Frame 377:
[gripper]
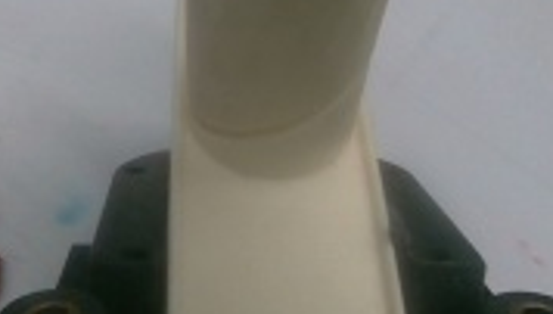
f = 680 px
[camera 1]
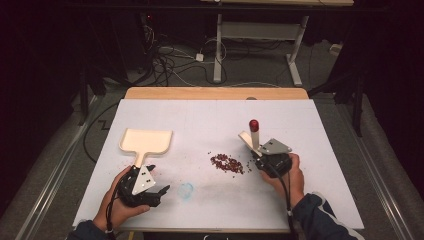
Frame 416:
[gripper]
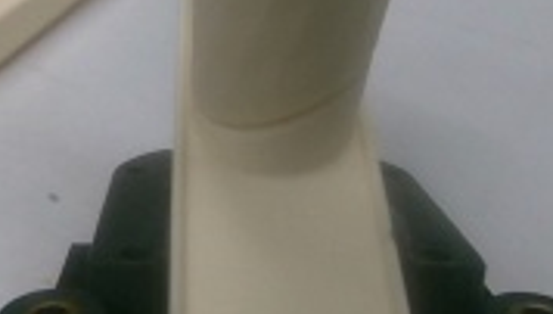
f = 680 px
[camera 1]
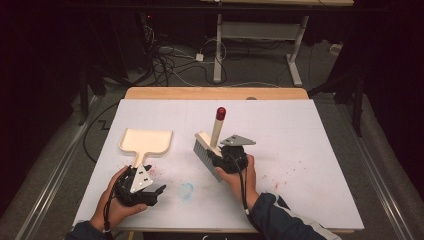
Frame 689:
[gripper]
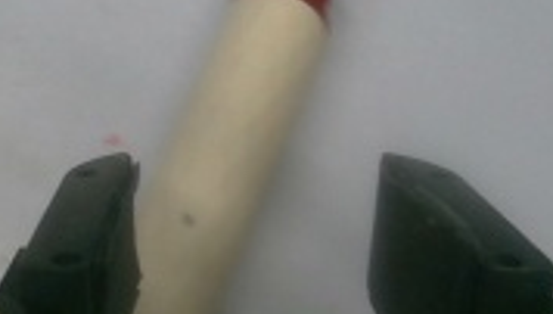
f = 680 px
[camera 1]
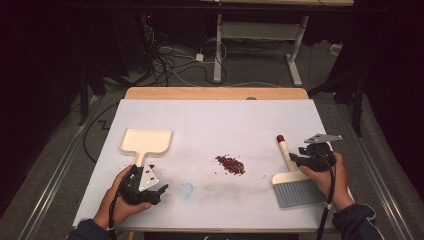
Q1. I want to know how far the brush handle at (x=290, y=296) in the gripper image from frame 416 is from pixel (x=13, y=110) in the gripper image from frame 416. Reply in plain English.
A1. Approximately 176 millimetres.

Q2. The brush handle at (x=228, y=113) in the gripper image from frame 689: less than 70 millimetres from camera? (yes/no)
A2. no

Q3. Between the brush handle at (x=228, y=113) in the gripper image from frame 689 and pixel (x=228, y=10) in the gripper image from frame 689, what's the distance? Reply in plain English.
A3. Somewhere around 33 millimetres.

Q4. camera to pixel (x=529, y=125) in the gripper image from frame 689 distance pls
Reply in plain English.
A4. About 176 millimetres from the camera.

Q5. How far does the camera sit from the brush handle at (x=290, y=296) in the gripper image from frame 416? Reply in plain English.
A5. It's about 80 millimetres away.

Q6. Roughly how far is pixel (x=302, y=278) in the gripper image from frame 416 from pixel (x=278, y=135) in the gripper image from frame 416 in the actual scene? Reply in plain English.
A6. Somewhere around 21 millimetres.

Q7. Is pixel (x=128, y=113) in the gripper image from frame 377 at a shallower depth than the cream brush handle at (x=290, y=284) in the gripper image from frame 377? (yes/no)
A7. no

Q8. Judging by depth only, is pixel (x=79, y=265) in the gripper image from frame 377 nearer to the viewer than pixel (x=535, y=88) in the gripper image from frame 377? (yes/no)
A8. yes

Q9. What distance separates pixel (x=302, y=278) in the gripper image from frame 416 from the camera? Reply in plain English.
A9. Around 82 millimetres.

